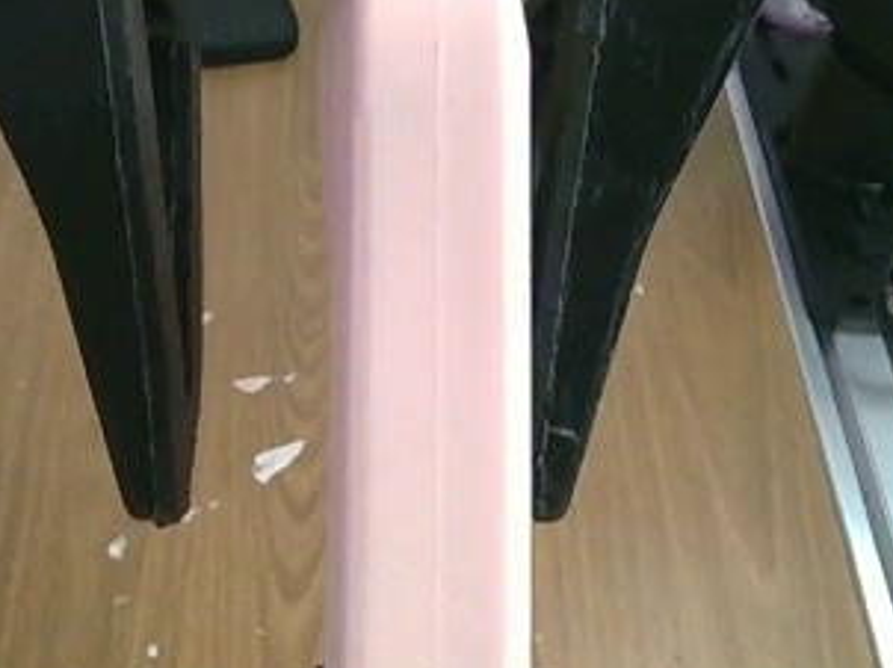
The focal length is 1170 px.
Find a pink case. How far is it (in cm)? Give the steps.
Position in the image: (427, 42)
Edges: (329, 483), (527, 483)
Size in the image = 527 − 329 = 198 px
True size ≈ 1.2 cm
Depth = focal length × true size ÷ size in the image = 1170 × 1.2 ÷ 198 = 7.1 cm
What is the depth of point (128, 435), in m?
0.118
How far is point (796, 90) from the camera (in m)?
0.567
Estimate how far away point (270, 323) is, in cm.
45.1
